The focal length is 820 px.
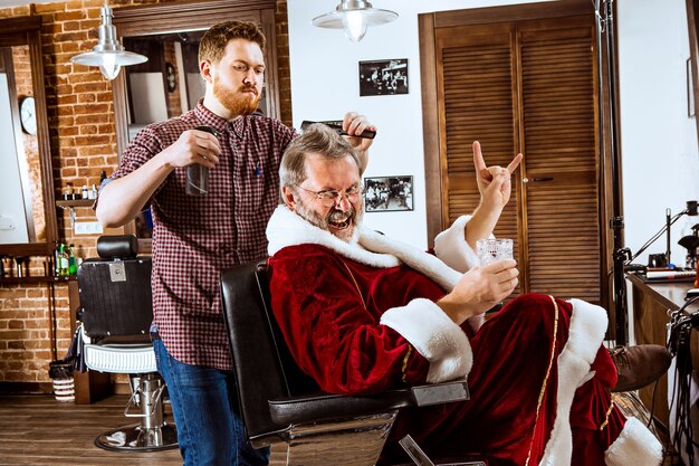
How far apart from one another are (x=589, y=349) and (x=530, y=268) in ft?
9.35

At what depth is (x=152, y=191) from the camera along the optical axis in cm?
205

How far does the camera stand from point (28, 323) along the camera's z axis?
5.73m

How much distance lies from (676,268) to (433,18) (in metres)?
2.07

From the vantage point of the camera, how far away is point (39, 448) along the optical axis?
437cm

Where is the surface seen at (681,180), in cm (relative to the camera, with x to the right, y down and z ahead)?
(159, -25, 391)

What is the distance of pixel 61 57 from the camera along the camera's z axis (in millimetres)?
5586

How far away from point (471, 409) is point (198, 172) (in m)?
0.87

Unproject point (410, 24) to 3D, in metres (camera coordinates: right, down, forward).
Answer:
(0.35, -1.20, 4.68)

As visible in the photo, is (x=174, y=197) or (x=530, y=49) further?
(x=530, y=49)

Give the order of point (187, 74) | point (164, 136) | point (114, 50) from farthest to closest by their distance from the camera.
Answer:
point (187, 74), point (114, 50), point (164, 136)

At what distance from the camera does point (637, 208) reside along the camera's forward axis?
446 centimetres

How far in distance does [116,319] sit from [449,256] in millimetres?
2309

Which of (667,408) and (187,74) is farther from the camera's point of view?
(187,74)

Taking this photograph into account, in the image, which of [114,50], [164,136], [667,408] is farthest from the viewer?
[114,50]

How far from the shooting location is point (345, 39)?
472 centimetres

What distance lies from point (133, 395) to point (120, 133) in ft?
5.92

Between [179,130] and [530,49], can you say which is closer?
[179,130]

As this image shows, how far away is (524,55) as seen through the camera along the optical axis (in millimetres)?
4598

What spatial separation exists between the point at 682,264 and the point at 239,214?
248 centimetres

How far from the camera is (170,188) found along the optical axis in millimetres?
2195

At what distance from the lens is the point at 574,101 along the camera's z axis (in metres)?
4.54

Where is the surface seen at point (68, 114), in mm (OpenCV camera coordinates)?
(-1927, -812, 5598)
